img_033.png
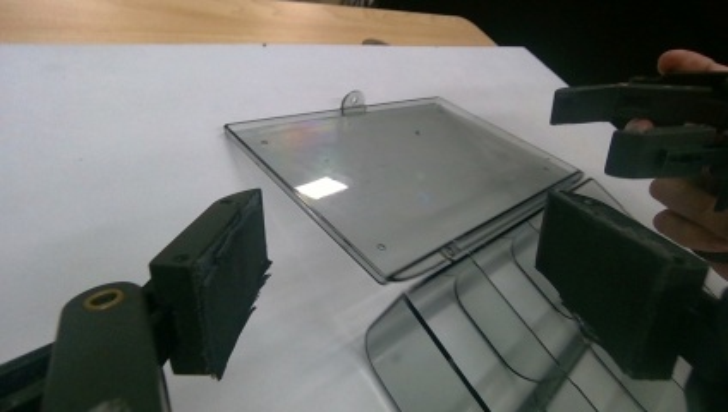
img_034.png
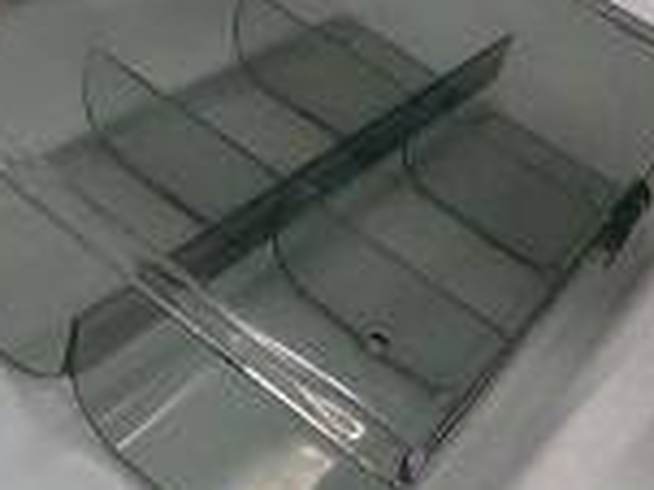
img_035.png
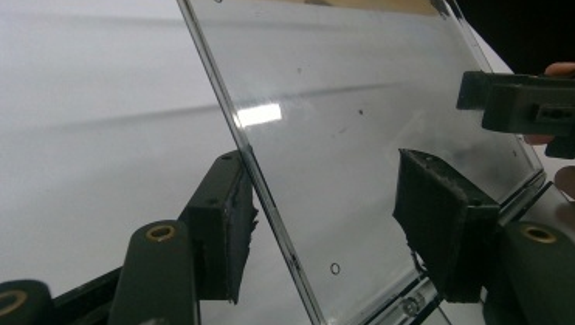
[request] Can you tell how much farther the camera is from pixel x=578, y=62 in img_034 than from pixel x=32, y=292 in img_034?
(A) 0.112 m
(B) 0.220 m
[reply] A
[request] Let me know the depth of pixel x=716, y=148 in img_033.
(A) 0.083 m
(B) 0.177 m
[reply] B
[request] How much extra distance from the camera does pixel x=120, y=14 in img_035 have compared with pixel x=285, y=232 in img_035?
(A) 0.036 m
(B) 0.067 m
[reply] A
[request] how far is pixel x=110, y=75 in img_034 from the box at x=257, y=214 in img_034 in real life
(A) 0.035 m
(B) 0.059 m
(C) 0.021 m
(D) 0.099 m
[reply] B
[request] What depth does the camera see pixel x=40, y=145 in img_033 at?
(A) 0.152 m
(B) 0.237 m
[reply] A
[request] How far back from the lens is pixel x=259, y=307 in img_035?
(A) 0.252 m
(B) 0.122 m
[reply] B
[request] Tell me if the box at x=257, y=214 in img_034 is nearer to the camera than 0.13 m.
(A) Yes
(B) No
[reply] B
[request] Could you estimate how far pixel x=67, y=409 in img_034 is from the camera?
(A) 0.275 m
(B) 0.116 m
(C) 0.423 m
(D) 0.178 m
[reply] D
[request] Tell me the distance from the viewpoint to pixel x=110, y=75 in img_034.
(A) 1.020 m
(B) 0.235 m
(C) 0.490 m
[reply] B
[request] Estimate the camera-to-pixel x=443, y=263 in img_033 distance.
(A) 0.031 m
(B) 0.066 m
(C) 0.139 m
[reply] C
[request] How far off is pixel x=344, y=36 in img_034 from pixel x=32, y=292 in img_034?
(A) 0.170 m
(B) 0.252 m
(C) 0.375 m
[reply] A
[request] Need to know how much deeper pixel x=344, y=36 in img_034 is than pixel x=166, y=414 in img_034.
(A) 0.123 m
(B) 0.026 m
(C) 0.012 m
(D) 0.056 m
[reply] A
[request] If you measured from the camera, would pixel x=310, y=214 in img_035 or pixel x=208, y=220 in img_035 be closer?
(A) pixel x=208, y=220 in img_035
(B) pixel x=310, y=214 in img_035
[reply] A
